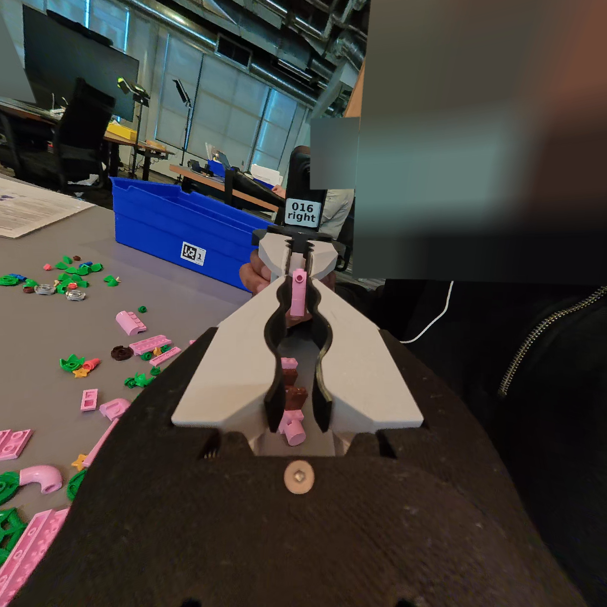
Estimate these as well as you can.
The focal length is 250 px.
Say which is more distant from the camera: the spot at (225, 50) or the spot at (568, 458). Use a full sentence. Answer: Of the spot at (225, 50) and the spot at (568, 458), the more remote from the camera is the spot at (225, 50).
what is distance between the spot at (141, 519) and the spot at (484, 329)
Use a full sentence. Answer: The real-world distance between the spot at (141, 519) and the spot at (484, 329) is approximately 280 millimetres.
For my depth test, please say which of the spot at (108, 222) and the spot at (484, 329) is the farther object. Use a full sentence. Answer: Comparing the spot at (484, 329) and the spot at (108, 222), the more distant object is the spot at (108, 222).
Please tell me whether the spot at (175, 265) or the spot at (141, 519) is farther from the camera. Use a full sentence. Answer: Of the pair the spot at (175, 265) and the spot at (141, 519), the one farther out is the spot at (175, 265).
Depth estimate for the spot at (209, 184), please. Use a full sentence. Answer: The z-distance from the camera to the spot at (209, 184) is 1547 millimetres.
